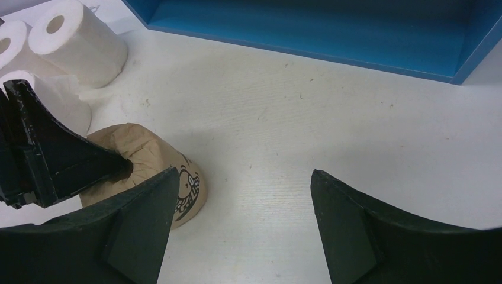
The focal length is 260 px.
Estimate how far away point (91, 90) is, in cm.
48.3
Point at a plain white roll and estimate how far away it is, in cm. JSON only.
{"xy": [72, 39], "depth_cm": 38.9}
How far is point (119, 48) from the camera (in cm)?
46.5
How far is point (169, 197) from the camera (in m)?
0.132
